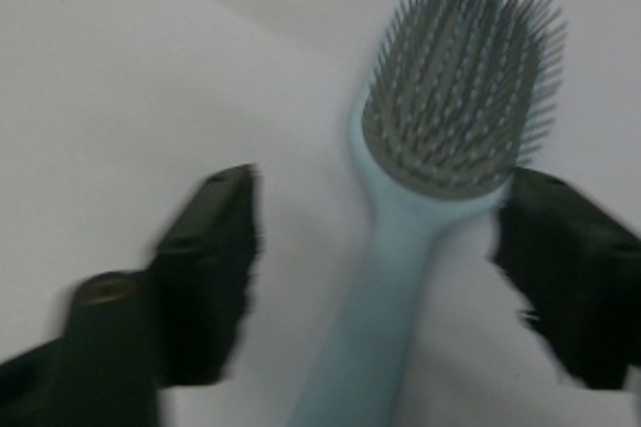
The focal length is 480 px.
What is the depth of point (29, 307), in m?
0.160
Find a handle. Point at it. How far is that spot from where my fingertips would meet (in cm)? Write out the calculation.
Where the fingertips would meet: at (369, 204), depth: about 11.2 cm
Handle: at (344, 408), depth: about 15.0 cm
Forward = object depth - fingertip depth = 15.0 - 11.2 = 3.8 cm
Right of the fingertips: about -0.5 cm
Down from the fingertips: about 6.7 cm
Distance = sqrt(forward^2 + right^2 + down^2) = sqrt(3.8^2 + (-0.5)^2 + 6.7^2) = 7.7 cm
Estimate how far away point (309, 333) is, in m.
0.166
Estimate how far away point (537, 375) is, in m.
0.167
